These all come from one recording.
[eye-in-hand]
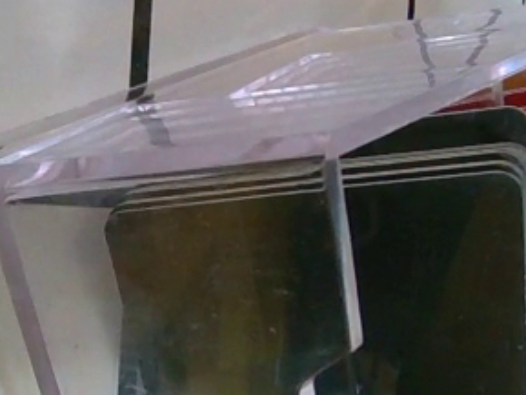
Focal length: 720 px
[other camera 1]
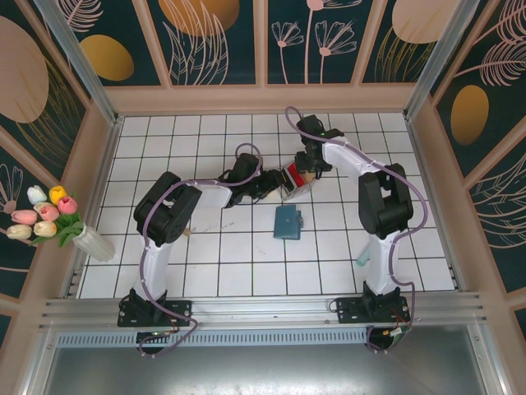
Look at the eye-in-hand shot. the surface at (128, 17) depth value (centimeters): 11.1
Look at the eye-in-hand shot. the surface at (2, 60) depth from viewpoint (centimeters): 9.3
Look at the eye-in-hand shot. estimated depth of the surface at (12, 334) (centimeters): 9.5
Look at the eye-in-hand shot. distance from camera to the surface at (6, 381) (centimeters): 9.5
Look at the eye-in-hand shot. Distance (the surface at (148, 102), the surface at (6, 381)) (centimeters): 4.6
